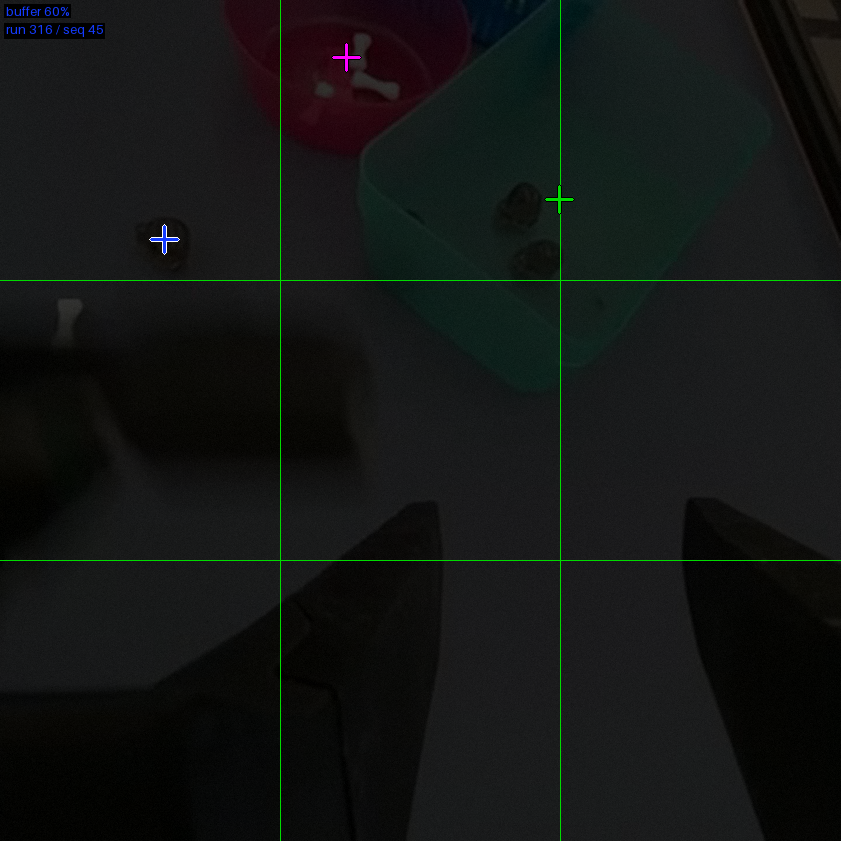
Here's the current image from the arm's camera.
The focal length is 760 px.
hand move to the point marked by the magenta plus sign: 9 centimetres to the left, 9 centimetres up and 35 centimetres forward
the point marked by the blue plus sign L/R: Left
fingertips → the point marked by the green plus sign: 32 centimetres
